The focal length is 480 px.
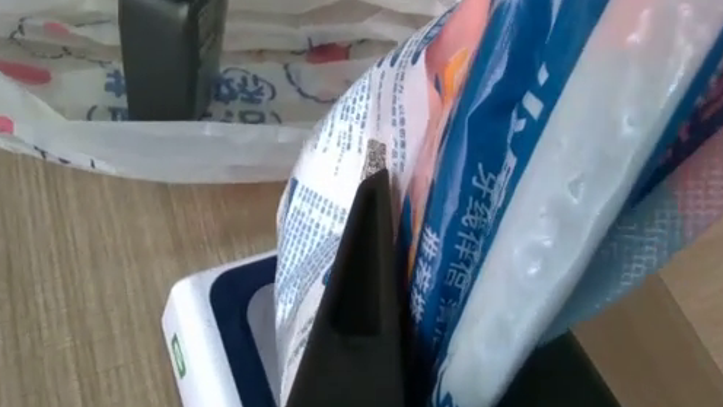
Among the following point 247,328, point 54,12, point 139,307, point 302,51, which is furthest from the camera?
point 302,51

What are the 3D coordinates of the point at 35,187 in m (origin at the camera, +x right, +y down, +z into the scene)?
(-0.164, -0.008, 0.243)

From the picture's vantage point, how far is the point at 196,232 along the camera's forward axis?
263mm

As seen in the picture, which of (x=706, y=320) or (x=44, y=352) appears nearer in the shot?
(x=44, y=352)

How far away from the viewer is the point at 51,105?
27.7cm

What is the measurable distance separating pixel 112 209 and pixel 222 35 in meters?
0.115

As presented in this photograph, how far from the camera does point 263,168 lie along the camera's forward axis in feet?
0.911

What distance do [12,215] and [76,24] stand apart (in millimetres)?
132

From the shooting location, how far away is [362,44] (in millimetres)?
384

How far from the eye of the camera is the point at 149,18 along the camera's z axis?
0.756 feet

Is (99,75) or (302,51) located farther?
(302,51)

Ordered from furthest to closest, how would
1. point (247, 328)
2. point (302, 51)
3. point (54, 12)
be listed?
point (302, 51)
point (54, 12)
point (247, 328)

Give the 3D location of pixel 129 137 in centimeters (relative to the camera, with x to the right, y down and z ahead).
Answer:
(-11.0, -3.1, 23.0)

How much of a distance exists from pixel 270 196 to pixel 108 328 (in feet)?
0.370

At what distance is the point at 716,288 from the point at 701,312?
22mm

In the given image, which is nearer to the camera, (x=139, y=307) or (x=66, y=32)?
(x=139, y=307)

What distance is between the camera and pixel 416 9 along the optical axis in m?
0.378

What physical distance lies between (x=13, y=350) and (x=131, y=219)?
0.078 m

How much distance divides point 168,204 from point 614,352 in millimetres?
321

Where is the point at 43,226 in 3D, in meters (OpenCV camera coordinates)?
(-0.155, 0.011, 0.235)

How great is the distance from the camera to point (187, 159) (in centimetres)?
25.3

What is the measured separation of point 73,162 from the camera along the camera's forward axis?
245 millimetres

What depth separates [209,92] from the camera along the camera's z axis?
0.969 ft
